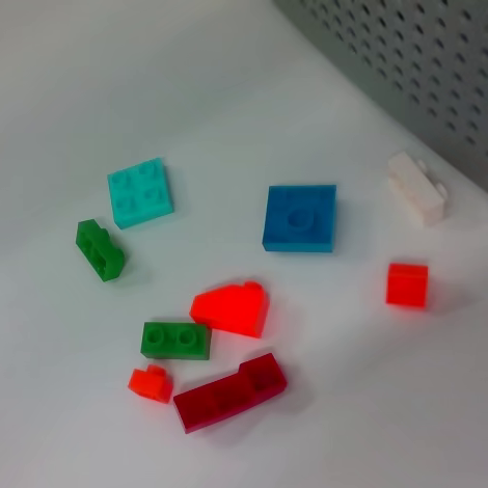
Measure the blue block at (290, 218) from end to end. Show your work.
Real size: about 3.2 cm
Edge pixels: (266, 218), (334, 218)
Size in the image = 334 - 266 = 68 px
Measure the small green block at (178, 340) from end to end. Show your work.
Real size: about 3.2 cm
Edge pixels: (142, 339), (210, 342)
Size in the image = sqrt((210 - 142)^2 + (342 - 339)^2) = 68 px
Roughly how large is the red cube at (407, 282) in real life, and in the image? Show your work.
Real size: about 1.8 cm
Edge pixels: (405, 305), (409, 264)
Size in the image = sqrt((409 - 405)^2 + (305 - 264)^2) = 41 px
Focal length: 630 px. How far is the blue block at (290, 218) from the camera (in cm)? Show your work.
Depth = focal length * real size / size in the image = 630 * 3.2 / 68 = 29.6 cm
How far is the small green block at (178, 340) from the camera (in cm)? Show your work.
Depth = focal length * real size / size in the image = 630 * 3.2 / 68 = 29.6 cm
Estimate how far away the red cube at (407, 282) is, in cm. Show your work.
Depth = focal length * real size / size in the image = 630 * 1.8 / 41 = 27.7 cm
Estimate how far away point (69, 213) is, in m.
0.360
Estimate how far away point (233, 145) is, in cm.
34.1
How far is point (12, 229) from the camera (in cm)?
36.8
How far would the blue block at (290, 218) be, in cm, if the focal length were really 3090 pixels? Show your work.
Depth = focal length * real size / size in the image = 3090 * 3.2 / 68 = 145.4 cm
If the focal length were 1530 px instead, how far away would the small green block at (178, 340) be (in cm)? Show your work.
Depth = focal length * real size / size in the image = 1530 * 3.2 / 68 = 72.0 cm
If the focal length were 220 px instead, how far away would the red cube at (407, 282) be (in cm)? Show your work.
Depth = focal length * real size / size in the image = 220 * 1.8 / 41 = 9.7 cm
